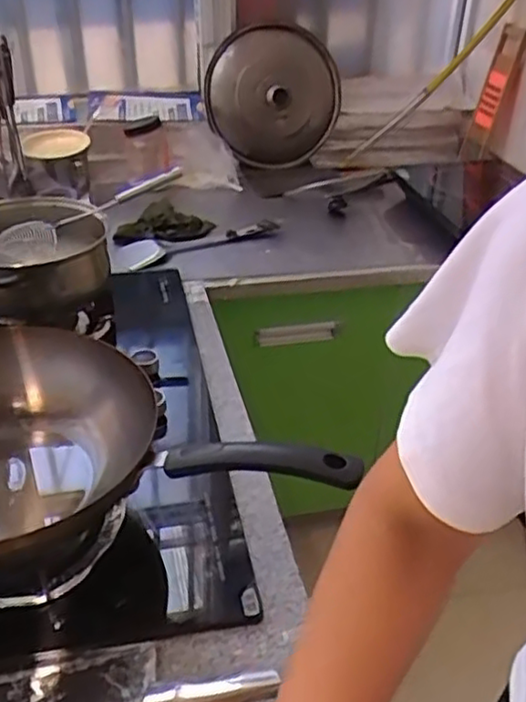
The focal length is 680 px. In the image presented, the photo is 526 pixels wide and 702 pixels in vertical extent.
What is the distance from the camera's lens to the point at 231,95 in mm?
1512

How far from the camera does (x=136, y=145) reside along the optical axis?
4.829 ft

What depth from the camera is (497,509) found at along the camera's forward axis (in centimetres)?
37.9

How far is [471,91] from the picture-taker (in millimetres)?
1741

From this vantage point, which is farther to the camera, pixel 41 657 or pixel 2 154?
pixel 2 154

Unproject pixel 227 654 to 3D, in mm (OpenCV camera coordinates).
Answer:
(-32, 276, 628)

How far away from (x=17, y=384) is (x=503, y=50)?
4.409 ft

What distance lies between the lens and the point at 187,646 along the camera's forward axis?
0.629 metres

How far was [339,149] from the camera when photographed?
1.626 meters

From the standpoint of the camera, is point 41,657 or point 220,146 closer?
point 41,657

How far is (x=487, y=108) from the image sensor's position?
1.618 metres

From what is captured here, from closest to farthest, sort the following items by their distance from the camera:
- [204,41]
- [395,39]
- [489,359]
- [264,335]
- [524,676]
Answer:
[489,359] → [524,676] → [264,335] → [204,41] → [395,39]

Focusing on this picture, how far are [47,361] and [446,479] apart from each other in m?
0.523

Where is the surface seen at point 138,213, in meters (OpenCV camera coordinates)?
(-0.251, -0.276, 1.369)

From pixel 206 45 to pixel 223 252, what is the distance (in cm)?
49.2

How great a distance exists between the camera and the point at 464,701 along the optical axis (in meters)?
0.772

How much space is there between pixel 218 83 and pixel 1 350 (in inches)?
37.45

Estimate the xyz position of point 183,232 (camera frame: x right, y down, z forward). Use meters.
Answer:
(-0.152, -0.228, 1.304)

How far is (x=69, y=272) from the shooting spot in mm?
908

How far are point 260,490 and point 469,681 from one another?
317 millimetres

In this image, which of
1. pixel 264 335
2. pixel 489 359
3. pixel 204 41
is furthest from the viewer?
pixel 204 41

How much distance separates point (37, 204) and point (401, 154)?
949 millimetres

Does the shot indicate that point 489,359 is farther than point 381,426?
No
